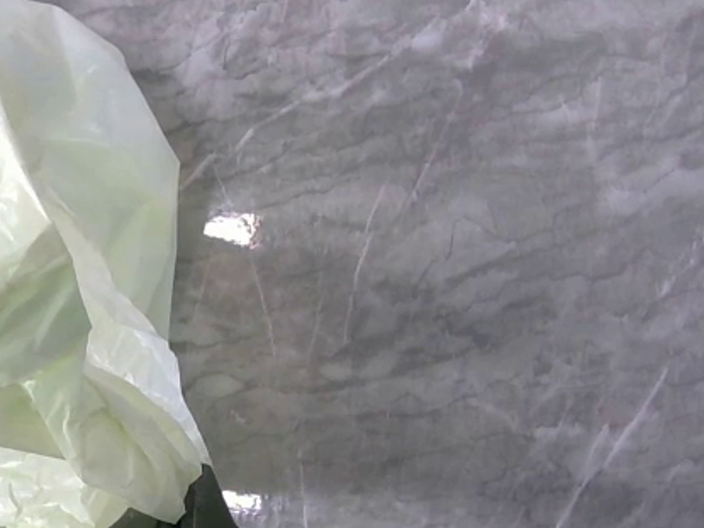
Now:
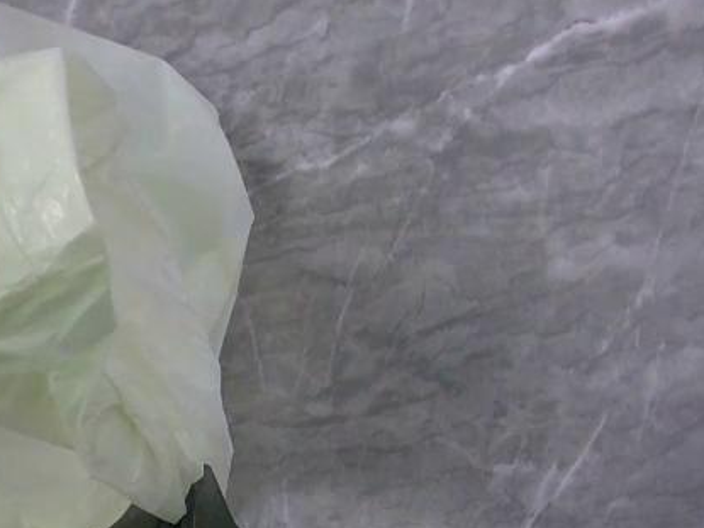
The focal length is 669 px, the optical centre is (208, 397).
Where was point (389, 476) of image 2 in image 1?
[416, 443]
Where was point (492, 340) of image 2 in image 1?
[533, 286]
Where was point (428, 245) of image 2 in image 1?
[457, 180]
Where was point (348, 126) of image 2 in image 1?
[362, 45]
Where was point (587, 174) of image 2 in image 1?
[646, 85]
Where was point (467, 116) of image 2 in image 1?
[502, 24]
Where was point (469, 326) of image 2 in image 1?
[505, 272]
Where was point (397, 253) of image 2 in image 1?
[422, 191]
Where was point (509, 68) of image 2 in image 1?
out of view
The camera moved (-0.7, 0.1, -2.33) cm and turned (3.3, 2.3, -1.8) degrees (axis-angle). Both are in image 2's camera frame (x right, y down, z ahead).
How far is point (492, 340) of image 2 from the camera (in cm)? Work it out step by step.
Match in image 1: (533, 286)
Lens distortion: small
With the camera's turn undone = (533, 286) rotated by (-3.3, -2.3, 1.8) degrees = (501, 336)
Shift in x = 501 - 492 = 9 px, too small to triangulate
Depth by eye ≈ 22.5 cm
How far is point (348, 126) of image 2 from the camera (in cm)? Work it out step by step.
Match in image 1: (362, 45)
Lens distortion: small
With the camera's turn undone = (362, 45) rotated by (-3.3, -2.3, 1.8) degrees = (340, 100)
Shift in y = 100 - 126 = -26 px
Pixels from centre = 100 - 397 = -297 px
Depth = (focal length * move down - pixels from centre * move ahead) / shift = (669 * 0.1 - (-297) * (-2.33)) / (-26) = (66.9 - 692.01) / (-26) = -625.11 / (-26) = 24.0 cm
